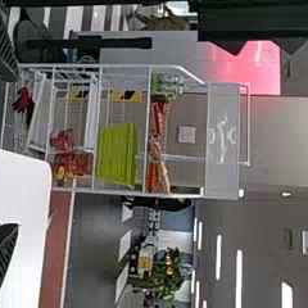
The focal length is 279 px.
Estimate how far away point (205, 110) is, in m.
2.175
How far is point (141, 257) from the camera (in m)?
8.553
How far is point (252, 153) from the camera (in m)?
2.066
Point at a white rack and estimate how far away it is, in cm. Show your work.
Position in the image: (222, 173)
Edges: (4, 126), (238, 133)
Apparent size = √((238 − 4)² + (133 − 126)²) = 234 px
True size ≈ 138.4 cm
Depth = focal length × true size ÷ apparent size = 279 × 138.4 ÷ 234 = 165.0 cm
